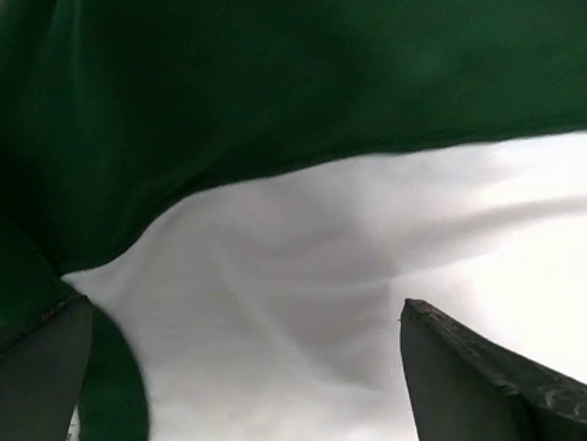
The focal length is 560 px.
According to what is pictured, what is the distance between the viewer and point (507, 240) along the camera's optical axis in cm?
16.8

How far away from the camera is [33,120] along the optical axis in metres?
0.14

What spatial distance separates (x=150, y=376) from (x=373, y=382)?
7.7 centimetres

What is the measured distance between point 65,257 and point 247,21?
0.09m

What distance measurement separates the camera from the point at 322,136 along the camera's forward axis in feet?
0.49

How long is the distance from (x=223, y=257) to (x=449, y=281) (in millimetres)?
70

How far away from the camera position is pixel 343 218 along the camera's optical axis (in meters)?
0.16

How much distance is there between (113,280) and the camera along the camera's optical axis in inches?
6.63

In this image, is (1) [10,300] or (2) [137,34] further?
(1) [10,300]

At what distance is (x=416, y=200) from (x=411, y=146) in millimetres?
17

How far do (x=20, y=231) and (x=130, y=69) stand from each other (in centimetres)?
6.1

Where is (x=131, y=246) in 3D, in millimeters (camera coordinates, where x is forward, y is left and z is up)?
(163, 48, -8)

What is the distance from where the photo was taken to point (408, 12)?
133mm

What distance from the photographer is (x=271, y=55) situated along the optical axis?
0.14 metres

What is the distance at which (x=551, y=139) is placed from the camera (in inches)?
6.09

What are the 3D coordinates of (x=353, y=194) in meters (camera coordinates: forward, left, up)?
(0.159, -0.017, 0.007)

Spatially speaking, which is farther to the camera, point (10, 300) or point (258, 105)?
point (10, 300)

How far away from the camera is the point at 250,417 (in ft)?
0.64

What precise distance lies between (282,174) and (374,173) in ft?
0.08

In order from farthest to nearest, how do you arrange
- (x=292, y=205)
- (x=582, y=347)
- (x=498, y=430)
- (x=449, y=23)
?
(x=582, y=347) → (x=292, y=205) → (x=449, y=23) → (x=498, y=430)

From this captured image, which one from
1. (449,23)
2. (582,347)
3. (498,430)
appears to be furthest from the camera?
(582,347)

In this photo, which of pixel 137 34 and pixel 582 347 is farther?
pixel 582 347

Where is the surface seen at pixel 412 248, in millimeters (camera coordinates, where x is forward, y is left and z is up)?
(168, -35, -8)
